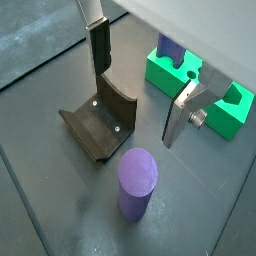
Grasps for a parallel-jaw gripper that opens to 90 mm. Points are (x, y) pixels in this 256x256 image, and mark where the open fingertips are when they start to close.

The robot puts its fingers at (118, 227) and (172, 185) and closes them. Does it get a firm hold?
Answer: No

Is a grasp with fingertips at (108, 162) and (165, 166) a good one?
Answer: Yes

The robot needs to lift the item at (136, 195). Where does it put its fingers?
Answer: [[111, 174], [161, 190]]

